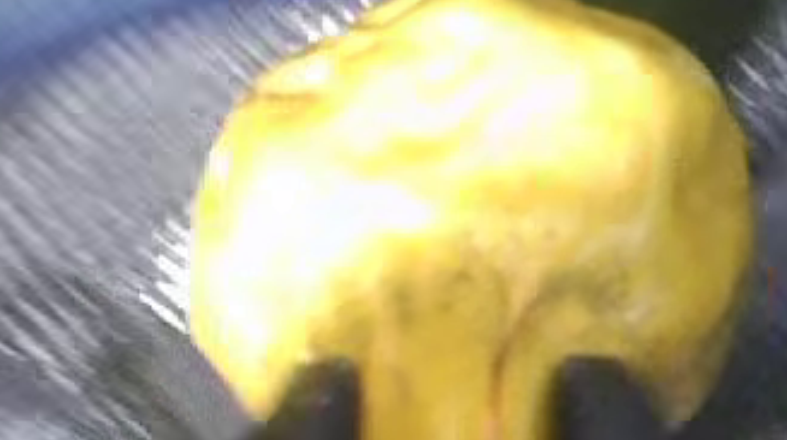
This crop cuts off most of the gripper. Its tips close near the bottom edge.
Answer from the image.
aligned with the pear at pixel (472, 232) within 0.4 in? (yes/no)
no
